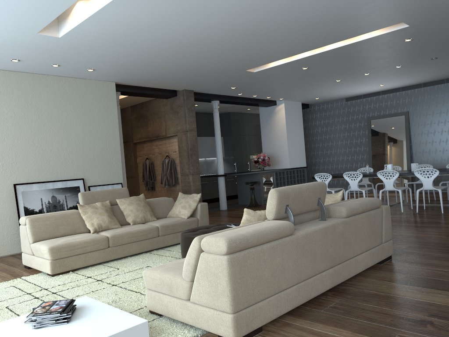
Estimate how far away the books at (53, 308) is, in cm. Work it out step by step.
Opposite edges: (27, 317), (74, 299)
True span ≈ 35.8 cm
Span in pixels = √((74 − 27)² + (317 − 299)²) = 50 px
Focal length ≈ 390 px
Depth = focal length × true span ÷ span in pixels = 390 × 35.8 ÷ 50 = 279.2 cm
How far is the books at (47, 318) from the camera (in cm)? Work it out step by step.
Opposite edges: (24, 323), (76, 307)
True span ≈ 37.9 cm
Span in pixels = √((76 − 24)² + (323 − 307)²) = 54 px
Depth = focal length × true span ÷ span in pixels = 390 × 37.9 ÷ 54 = 273.7 cm
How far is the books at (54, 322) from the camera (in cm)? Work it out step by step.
Opposite edges: (32, 325), (69, 319)
True span ≈ 26.8 cm
Span in pixels = √((69 − 32)² + (325 − 319)²) = 37 px
Depth = focal length × true span ÷ span in pixels = 390 × 26.8 ÷ 37 = 282.5 cm
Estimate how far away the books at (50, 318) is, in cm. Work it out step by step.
Opposite edges: (30, 321), (75, 308)
True span ≈ 33.3 cm
Span in pixels = √((75 − 30)² + (321 − 308)²) = 47 px
Depth = focal length × true span ÷ span in pixels = 390 × 33.3 ÷ 47 = 276.3 cm
